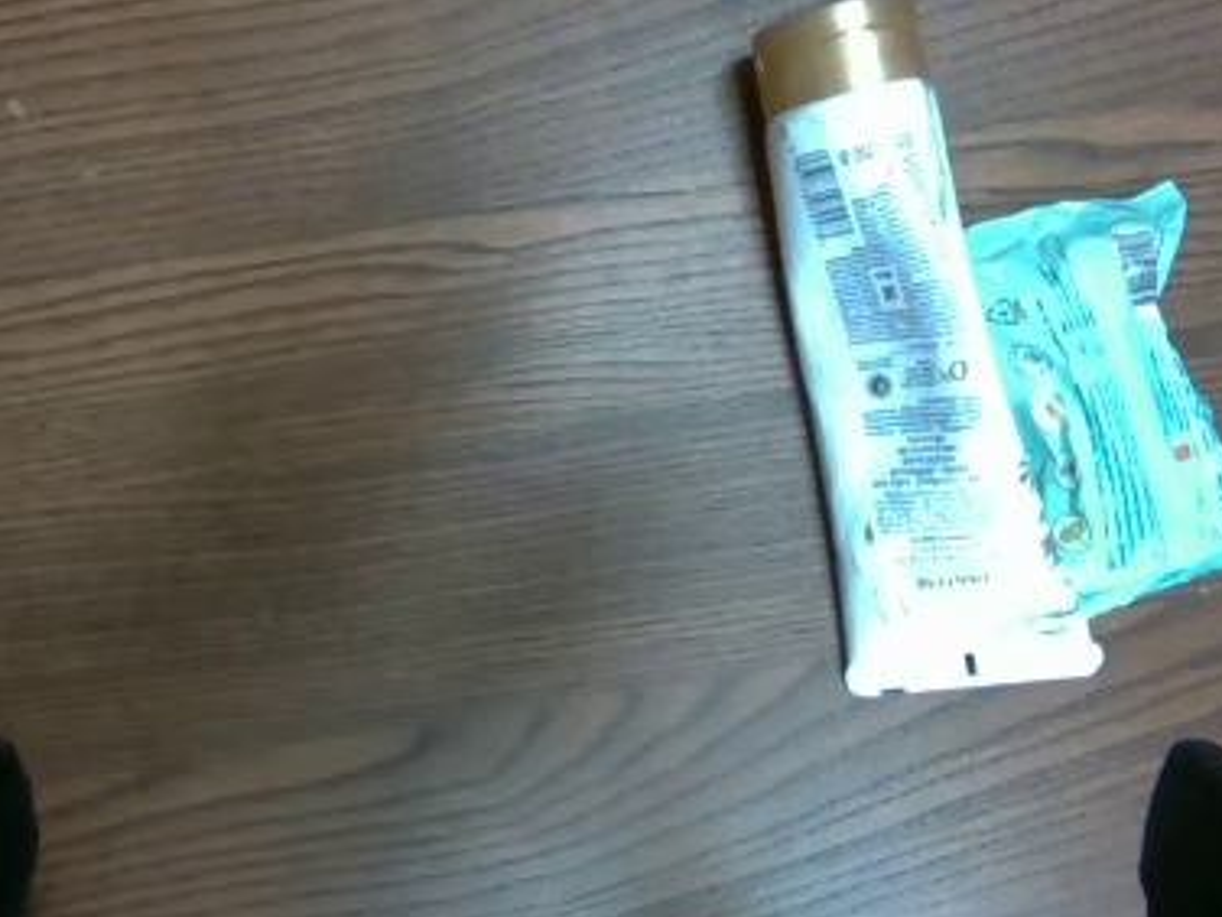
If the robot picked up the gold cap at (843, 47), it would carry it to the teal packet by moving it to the right in the frame.
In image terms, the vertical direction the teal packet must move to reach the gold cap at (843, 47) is up.
